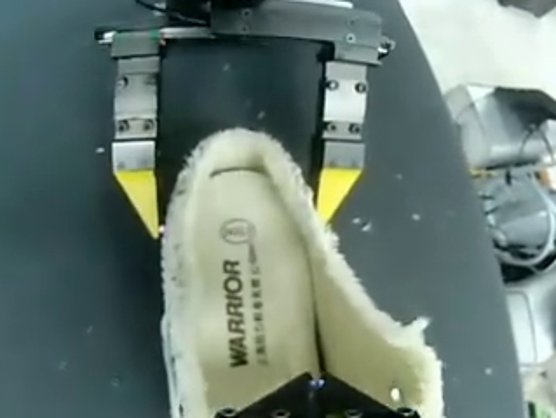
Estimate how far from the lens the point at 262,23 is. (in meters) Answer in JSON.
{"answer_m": 0.142}

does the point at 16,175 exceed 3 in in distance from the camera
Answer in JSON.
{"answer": true}

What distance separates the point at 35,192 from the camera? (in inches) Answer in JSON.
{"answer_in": 7.1}

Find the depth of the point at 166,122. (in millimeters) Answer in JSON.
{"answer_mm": 210}

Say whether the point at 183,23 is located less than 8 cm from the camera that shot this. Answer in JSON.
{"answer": false}

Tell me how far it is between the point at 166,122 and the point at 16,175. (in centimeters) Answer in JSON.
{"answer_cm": 9.9}

